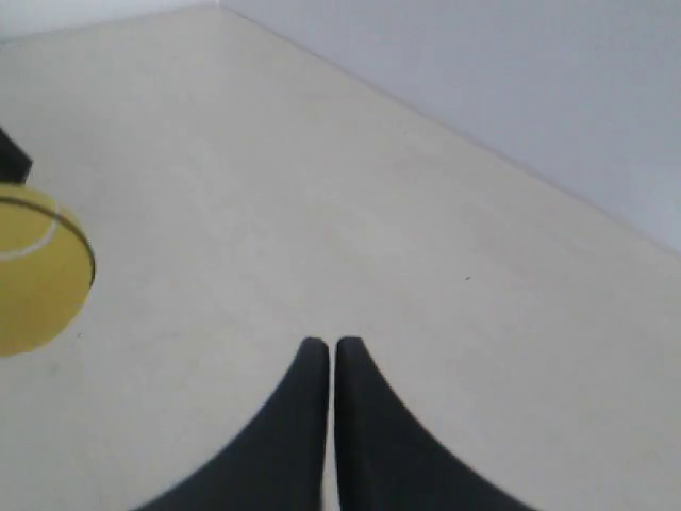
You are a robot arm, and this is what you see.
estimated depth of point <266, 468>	6.8 cm
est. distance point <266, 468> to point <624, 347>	29.8 cm
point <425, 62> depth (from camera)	52.6 cm
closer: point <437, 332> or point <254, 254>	Point <437, 332>
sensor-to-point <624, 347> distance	30.7 cm
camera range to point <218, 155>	47.8 cm
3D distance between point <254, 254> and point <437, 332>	13.8 cm
